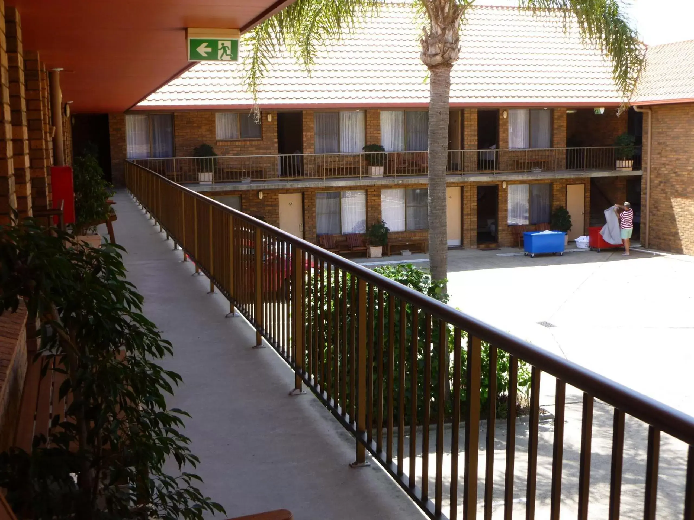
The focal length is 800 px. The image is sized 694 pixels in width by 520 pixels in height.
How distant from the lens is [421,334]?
8.23m

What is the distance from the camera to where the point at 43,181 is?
8273mm

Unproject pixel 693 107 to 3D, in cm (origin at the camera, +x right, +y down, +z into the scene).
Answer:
(1280, -565, 2948)

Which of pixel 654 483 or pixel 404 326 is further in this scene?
pixel 404 326

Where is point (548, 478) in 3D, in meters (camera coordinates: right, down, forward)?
(1.83, 1.99, 7.25)

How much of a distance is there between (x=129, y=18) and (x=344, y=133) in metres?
24.3

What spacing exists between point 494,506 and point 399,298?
3750mm

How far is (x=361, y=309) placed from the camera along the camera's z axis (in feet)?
12.9

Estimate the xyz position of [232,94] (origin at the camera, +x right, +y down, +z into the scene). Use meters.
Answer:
(-4.20, -6.09, 29.25)

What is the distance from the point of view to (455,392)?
9.36 feet

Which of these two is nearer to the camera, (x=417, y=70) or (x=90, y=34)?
(x=90, y=34)

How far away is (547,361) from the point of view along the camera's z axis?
2.29m

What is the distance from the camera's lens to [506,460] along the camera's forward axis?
100 inches

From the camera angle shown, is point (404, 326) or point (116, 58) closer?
point (404, 326)

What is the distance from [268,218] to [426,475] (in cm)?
2731

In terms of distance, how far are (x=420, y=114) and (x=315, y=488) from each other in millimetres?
29742

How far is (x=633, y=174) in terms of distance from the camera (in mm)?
32875

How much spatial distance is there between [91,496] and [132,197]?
22078mm

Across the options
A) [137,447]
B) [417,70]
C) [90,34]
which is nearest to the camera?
[137,447]

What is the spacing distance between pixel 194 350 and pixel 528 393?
212 inches

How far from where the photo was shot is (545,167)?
3400 cm

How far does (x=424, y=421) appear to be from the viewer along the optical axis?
322cm

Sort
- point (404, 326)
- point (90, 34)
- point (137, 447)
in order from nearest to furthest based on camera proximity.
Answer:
1. point (137, 447)
2. point (404, 326)
3. point (90, 34)
